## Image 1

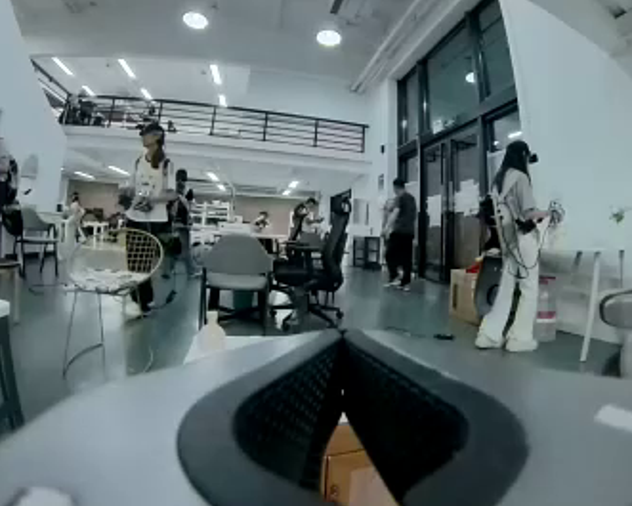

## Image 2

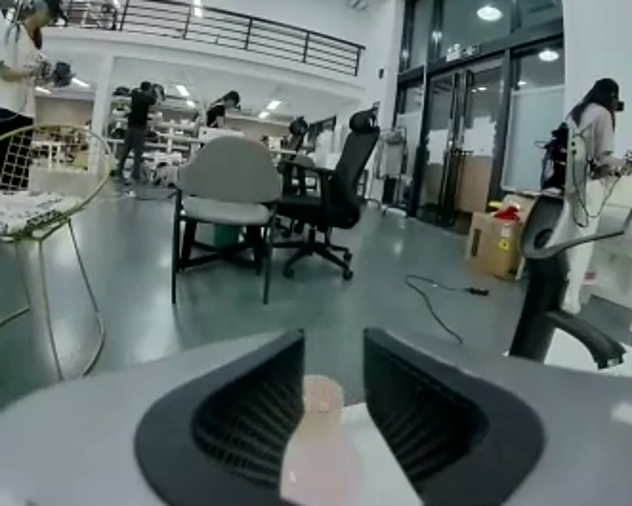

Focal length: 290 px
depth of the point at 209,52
4.3 m
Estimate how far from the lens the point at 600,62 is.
1.5 m
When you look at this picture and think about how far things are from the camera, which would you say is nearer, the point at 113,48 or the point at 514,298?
The point at 514,298
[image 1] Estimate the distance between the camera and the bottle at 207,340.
0.8 m
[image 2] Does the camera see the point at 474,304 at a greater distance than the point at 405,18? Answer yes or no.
No
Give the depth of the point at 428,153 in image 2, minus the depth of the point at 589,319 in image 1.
2.9 m
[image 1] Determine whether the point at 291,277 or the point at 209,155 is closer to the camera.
The point at 291,277
